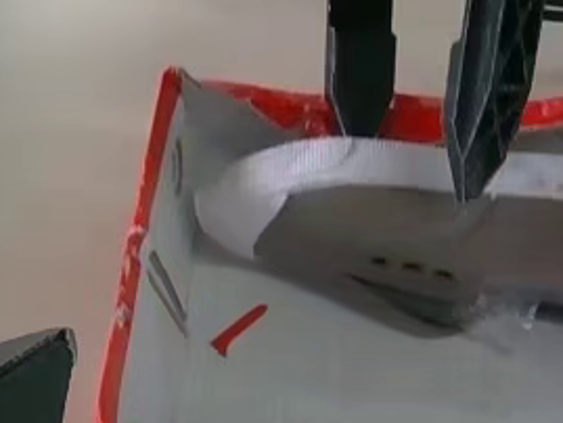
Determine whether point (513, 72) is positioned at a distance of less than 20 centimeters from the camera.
no
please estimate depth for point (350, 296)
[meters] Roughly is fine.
0.32
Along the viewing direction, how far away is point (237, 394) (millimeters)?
298
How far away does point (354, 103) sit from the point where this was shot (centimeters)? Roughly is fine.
30
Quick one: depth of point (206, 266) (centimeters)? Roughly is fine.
32
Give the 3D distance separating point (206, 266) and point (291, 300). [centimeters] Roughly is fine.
4
